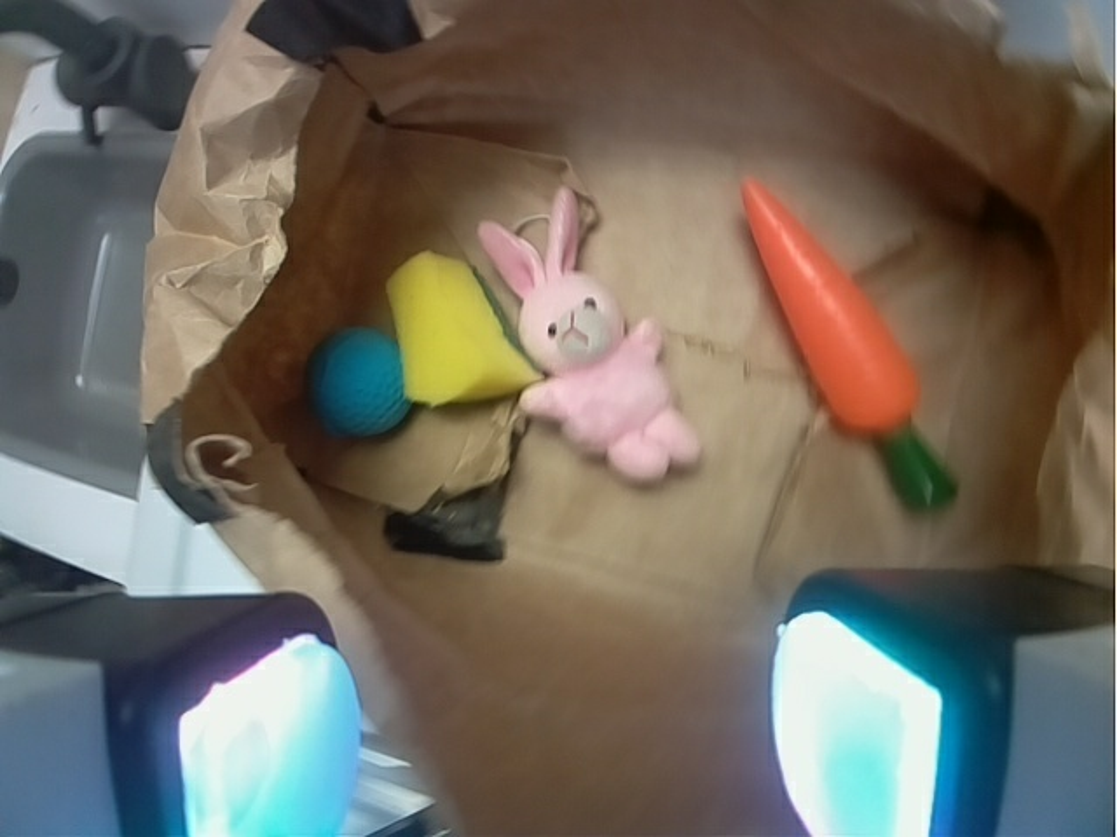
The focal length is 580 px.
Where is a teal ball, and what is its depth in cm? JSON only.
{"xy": [362, 382], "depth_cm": 20.7}
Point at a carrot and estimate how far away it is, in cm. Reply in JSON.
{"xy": [833, 314], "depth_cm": 19.2}
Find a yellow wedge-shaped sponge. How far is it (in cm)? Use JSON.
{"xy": [451, 325], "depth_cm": 19.7}
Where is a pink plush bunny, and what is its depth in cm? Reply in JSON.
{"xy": [594, 358], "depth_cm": 19.5}
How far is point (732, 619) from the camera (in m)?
0.22
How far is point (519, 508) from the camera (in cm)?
23.2
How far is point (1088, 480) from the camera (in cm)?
11.8
